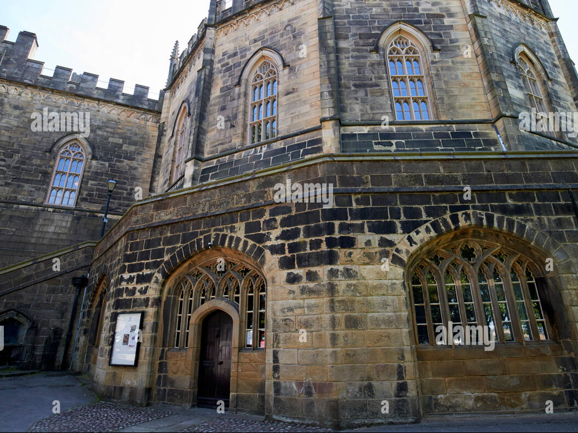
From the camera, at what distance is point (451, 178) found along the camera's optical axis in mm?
6936

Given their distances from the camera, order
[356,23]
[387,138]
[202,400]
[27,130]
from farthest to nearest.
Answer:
[27,130] > [356,23] > [387,138] > [202,400]

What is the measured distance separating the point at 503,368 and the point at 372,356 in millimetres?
2568

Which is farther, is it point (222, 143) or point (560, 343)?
point (222, 143)

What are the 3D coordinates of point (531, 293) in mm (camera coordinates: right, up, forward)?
(4957, -1579, 6595)

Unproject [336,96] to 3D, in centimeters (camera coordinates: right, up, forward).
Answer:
(135, 338, 937)

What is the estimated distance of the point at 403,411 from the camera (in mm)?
5475

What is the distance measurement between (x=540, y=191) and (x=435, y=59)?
18.0ft

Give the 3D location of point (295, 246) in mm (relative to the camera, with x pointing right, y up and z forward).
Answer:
(132, -620, 6839)

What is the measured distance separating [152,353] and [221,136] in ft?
23.2

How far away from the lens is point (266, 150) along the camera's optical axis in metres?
10.3

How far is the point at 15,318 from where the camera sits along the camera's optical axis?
12101mm

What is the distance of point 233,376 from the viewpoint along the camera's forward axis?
7.09 meters

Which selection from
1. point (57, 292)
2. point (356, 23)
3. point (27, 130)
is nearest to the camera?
point (356, 23)

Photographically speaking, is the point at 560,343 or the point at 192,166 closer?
the point at 560,343

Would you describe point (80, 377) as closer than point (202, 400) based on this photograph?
No

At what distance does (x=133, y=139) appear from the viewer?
1830 centimetres

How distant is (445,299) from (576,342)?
91.1 inches

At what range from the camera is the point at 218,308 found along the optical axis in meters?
7.84

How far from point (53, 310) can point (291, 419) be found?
1089 cm

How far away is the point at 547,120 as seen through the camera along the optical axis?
10.6 metres

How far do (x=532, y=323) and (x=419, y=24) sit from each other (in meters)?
9.27

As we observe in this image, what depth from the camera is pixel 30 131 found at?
55.7ft
